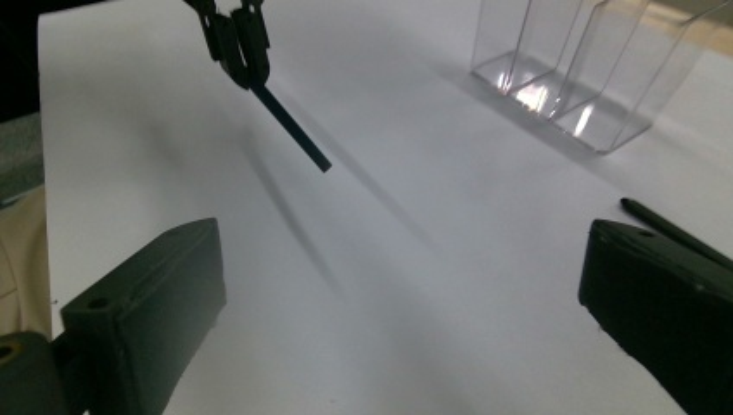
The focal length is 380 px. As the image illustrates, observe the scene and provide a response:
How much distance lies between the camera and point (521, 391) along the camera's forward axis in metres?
0.154

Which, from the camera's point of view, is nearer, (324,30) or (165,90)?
(165,90)

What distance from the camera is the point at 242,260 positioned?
0.668 feet

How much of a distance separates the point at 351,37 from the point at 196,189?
0.212 meters

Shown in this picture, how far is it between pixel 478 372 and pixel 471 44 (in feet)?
0.933

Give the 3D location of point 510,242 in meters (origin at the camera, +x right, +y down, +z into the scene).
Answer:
(0.078, 0.020, 0.201)

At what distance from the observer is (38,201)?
1.080 ft

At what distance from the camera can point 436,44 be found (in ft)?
1.112

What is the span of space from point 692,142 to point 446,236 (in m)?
0.181

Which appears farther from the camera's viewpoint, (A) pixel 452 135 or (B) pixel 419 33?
(B) pixel 419 33

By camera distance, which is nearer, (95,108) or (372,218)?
(372,218)

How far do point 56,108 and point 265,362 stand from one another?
29.2 centimetres

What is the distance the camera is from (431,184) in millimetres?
232

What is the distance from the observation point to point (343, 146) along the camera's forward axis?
258 mm

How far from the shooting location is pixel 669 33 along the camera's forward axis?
179 millimetres

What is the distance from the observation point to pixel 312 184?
0.778 feet

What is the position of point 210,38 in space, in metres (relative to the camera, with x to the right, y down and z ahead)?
(-0.085, -0.092, 0.205)
